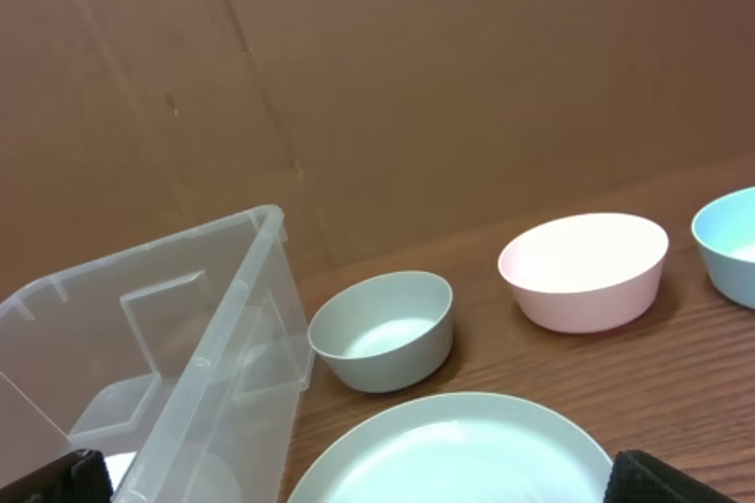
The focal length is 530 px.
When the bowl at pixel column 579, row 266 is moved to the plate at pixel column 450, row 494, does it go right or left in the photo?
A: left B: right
A
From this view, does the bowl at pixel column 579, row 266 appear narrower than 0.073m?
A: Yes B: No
B
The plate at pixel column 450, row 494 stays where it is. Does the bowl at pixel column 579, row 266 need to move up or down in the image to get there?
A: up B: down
B
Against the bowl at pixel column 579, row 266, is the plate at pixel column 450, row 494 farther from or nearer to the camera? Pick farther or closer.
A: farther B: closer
B
